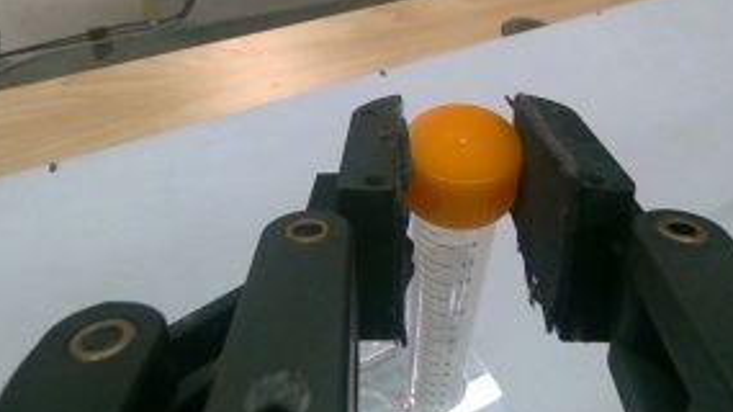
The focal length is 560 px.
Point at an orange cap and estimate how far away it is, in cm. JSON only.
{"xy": [456, 184], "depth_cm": 9.0}
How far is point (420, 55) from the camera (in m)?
0.426
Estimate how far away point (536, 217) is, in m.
0.091
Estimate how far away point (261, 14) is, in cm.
162.6
